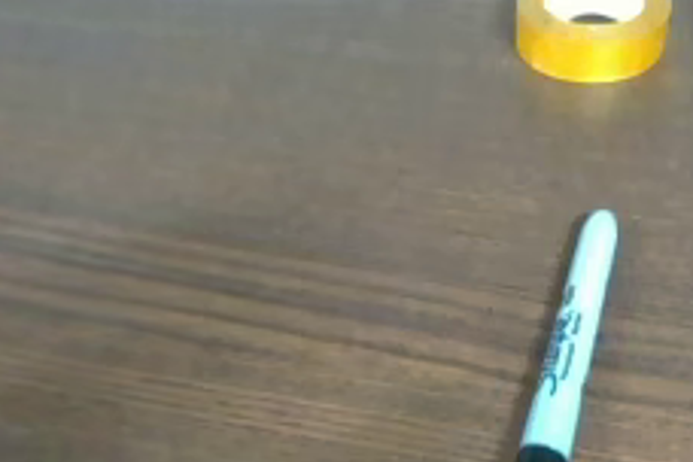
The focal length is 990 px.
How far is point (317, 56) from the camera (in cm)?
37.4
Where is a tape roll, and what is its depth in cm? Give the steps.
Location: (597, 4)
Opposite edges: (518, 19), (667, 19)
Apparent size = 667 − 518 = 149 px
Actual size ≈ 5.2 cm
Distance = focal length × actual size / apparent size = 990 × 5.2 / 149 = 34.6 cm
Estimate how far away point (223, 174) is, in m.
0.331
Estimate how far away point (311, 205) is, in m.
0.317
